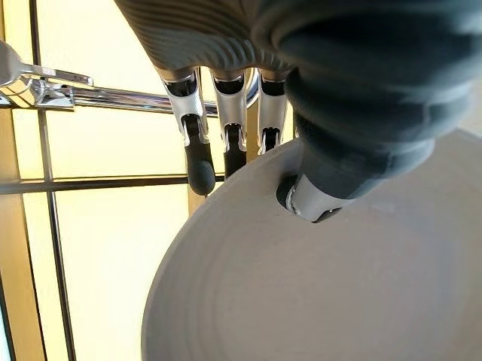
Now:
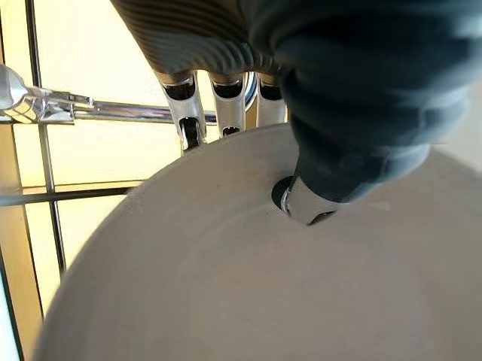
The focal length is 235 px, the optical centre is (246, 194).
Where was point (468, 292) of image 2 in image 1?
out of view
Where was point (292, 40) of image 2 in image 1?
on the gripper
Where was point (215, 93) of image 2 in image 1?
on the gripper
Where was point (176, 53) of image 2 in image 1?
on the gripper
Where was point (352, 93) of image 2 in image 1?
on the gripper
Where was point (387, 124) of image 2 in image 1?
on the gripper
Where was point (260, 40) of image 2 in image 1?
on the gripper
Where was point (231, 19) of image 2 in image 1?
on the gripper
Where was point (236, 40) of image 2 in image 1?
on the gripper
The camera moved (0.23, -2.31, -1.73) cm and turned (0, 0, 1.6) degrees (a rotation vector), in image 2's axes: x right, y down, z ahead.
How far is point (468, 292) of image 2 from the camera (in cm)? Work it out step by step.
Match in image 1: out of view, so can't triangulate
Depth ≈ 11.8 cm
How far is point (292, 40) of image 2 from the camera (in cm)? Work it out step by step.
Match in image 1: it moves with the camera, so can't triangulate
Depth ≈ 5.1 cm
